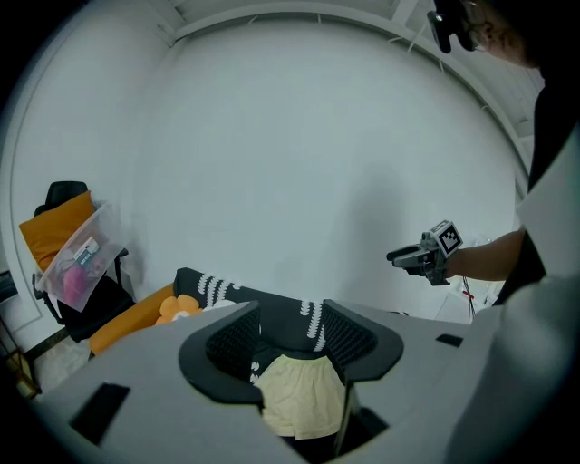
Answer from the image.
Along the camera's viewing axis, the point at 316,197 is 65 cm out.
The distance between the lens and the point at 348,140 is 59 cm.
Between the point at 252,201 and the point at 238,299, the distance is 54 cm.
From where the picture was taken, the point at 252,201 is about 67 cm away.
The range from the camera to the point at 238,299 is 69 cm.
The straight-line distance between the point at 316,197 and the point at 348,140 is 34 cm.
